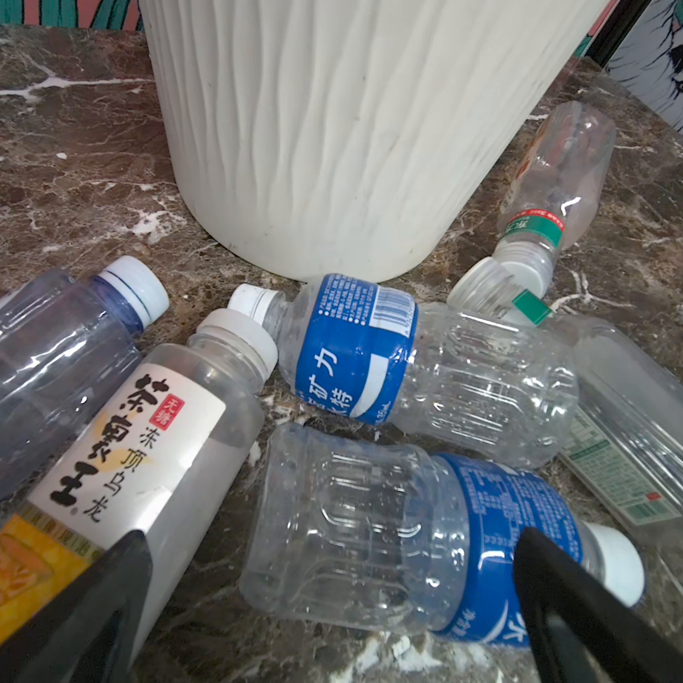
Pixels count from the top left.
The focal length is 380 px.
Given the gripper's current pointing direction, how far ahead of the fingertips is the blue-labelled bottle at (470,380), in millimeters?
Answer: approximately 73 mm
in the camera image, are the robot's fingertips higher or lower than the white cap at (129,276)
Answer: lower
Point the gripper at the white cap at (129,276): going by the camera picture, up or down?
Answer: up
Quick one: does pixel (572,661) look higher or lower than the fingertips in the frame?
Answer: lower
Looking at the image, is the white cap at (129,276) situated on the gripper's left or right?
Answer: left
